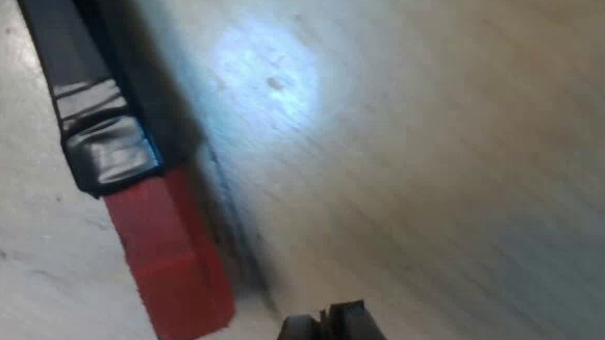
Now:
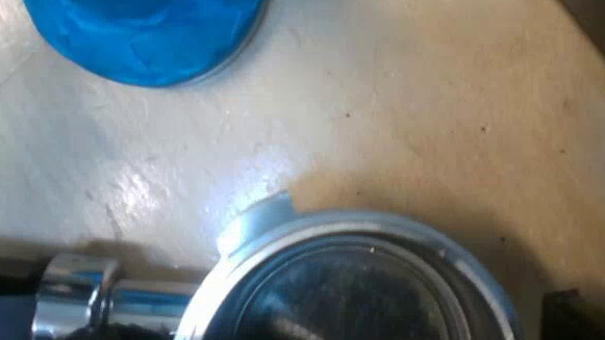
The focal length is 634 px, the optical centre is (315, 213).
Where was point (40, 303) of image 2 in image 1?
out of view
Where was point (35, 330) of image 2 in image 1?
out of view
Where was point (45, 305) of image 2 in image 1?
out of view
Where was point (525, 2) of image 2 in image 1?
out of view
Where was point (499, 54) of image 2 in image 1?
out of view
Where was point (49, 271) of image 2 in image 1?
out of view
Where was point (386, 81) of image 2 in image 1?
out of view
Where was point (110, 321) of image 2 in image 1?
out of view
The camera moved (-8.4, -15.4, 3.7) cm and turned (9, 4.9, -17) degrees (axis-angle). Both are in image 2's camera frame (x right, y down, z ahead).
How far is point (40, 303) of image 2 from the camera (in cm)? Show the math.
Match in image 1: out of view, so can't triangulate
Depth ~ 12.3 cm
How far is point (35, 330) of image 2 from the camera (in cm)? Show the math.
Match in image 1: out of view, so can't triangulate
Depth ~ 12.2 cm
